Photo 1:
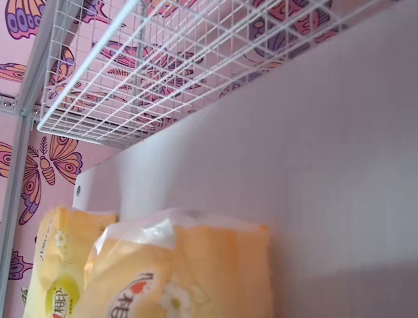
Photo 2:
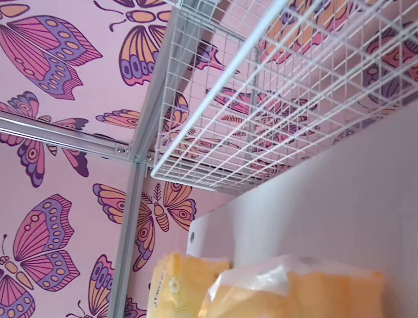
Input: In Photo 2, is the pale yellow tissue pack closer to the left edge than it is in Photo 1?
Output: no
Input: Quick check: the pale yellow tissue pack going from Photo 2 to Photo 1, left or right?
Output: left
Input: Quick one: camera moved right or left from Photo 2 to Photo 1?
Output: right
